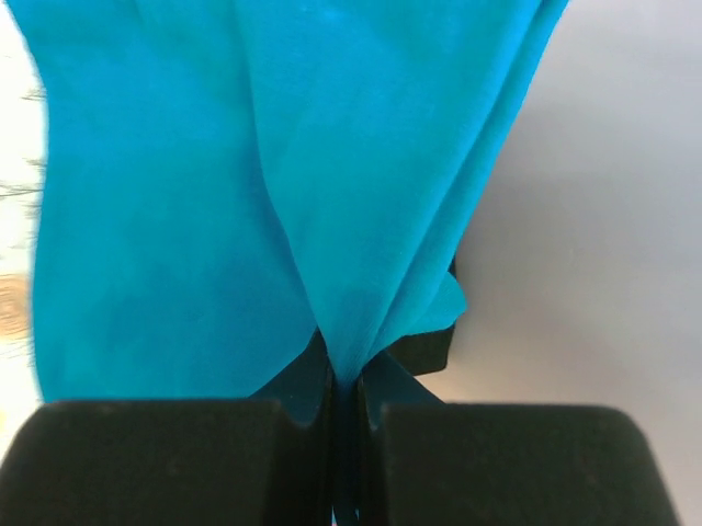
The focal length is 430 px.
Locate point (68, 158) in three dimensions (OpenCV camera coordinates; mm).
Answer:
(-147, -57, 221)

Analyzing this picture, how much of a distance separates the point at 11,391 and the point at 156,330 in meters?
0.117

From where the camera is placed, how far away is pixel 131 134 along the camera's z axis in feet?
0.692

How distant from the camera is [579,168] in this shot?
0.829 feet

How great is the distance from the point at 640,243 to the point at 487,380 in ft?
0.493

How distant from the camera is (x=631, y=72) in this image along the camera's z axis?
0.736 feet

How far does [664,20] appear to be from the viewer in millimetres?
210

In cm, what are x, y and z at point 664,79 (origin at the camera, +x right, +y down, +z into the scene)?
(15.5, -9.4, 21.1)

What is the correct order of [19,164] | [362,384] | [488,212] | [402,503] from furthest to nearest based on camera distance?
[488,212] > [19,164] > [362,384] > [402,503]

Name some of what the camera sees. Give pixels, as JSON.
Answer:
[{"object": "teal cloth", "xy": [275, 186]}]

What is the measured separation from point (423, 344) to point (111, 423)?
1.000 feet

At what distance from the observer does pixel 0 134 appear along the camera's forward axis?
23.8 cm

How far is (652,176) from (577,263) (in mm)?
62

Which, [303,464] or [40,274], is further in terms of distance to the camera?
[40,274]

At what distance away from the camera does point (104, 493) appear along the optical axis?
0.030 meters

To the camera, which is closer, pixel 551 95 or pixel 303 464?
pixel 303 464

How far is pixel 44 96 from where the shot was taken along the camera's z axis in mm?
222

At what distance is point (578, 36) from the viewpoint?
24.8 centimetres
